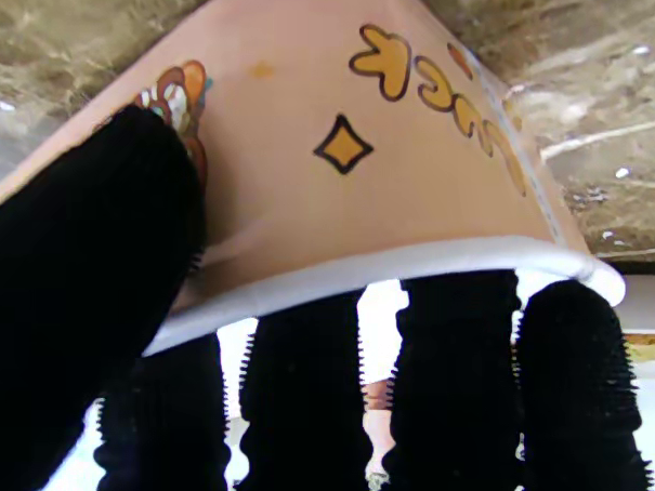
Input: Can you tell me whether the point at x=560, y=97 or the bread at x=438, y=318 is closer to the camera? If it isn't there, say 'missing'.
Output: missing
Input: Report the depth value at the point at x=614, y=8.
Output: Looking through the camera, the point at x=614, y=8 is about 12.5 cm away.
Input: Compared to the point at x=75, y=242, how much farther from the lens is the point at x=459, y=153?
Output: The offset in depth of the point at x=459, y=153 relative to the point at x=75, y=242 is 3.6 cm.
